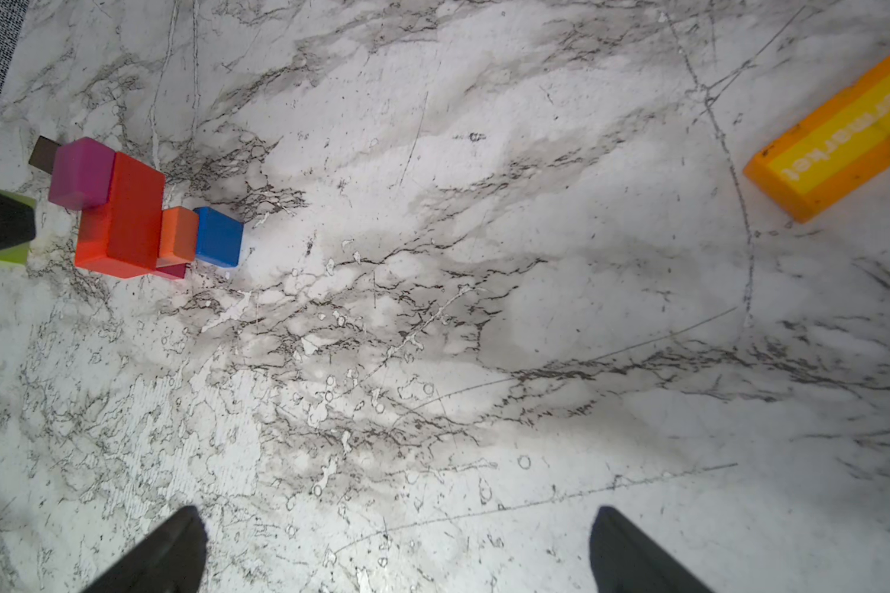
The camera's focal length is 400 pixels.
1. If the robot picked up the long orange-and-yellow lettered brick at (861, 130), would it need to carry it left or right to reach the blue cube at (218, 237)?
left
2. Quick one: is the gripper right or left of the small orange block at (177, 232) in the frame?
right
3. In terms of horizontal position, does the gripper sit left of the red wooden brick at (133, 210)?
no
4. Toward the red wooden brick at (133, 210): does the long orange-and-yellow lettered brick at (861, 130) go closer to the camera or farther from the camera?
farther
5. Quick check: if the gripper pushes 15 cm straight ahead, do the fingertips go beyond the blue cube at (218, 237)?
no
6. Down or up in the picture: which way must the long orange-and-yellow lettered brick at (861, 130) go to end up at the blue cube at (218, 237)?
down
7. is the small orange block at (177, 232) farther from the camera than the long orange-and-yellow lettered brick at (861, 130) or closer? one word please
farther
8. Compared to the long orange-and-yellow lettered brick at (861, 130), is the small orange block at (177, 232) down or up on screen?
down
